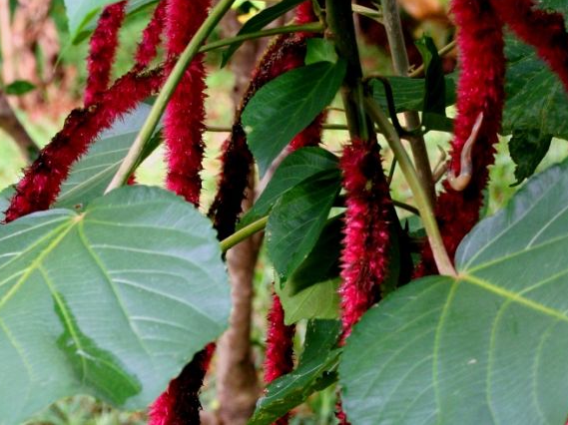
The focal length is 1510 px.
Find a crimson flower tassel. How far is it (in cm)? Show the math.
Location: (363, 230)
Opposite edges: (343, 340), (367, 141)
Size in the image = √((367 − 343)² + (340 − 141)²) = 200 px
Real size ≈ 8.7 cm
Depth = focal length × real size ÷ size in the image = 1510 × 8.7 ÷ 200 = 65.7 cm
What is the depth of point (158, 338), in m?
0.593
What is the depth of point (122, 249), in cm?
63.3
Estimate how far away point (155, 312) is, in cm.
60.4
